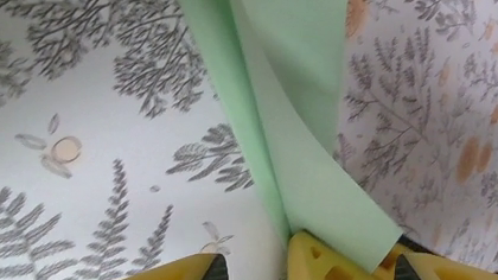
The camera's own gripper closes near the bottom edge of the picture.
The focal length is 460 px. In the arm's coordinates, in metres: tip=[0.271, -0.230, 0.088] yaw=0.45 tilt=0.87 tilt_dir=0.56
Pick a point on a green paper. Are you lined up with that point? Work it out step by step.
Green paper: pixel (266, 18)
Where the gripper would land, going straight down: (122, 163)
Offset right in the picture ≈ 0.057 m
Offset up in the picture ≈ 0.036 m
Picture right, in the arm's axes = (cos(yaw), sin(yaw)) = (cos(0.45), sin(0.45)) = (0.900, 0.435)
Picture up, in the arm's axes = (-sin(yaw), cos(yaw)) = (-0.435, 0.900)
Move = offset right × picture right + offset up × picture up = 0.057 × (0.900, 0.435) + 0.036 × (-0.435, 0.900) = (0.036, 0.057) m
Target = tip + move = (0.271, -0.230) + (0.036, 0.057) = (0.307, -0.173) m
Distance to move = √(0.036² + 0.057²) = 0.067 m
Lined up (within 0.02 m)? 0.067 ≥ 0.02, so no
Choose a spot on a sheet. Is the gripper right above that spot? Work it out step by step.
Sheet: pixel (81, 164)
Where the gripper would land, going straight down: (122, 163)
Offset right in the picture ≈ -0.012 m
Offset up in the picture ≈ 0.005 m
Picture right, in the arm's axes = (cos(yaw), sin(yaw)) = (cos(0.45), sin(0.45)) = (0.900, 0.435)
Picture up, in the arm's axes = (-sin(yaw), cos(yaw)) = (-0.435, 0.900)
Move = offset right × picture right + offset up × picture up = -0.012 × (0.900, 0.435) + 0.005 × (-0.435, 0.900) = (-0.013, -0.001) m
Target = tip + move = (0.271, -0.230) + (-0.013, -0.001) = (0.258, -0.231) m
Distance to move = √((-0.013)² + (-0.001)²) = 0.013 m
Lined up (within 0.02 m)? 0.013 < 0.02, so yes
